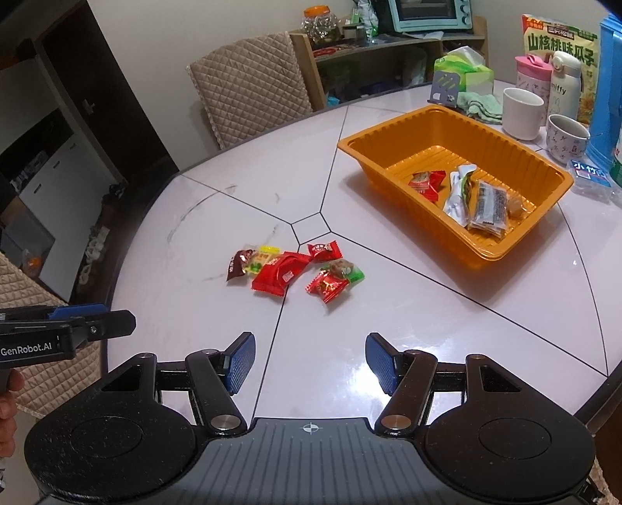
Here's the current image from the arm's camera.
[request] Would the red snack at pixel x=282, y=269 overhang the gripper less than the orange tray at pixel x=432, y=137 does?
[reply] yes
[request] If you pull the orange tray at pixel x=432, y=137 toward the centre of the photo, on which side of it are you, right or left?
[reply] left
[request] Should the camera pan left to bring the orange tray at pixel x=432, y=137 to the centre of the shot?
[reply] no
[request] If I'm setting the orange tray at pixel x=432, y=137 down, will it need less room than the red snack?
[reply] no
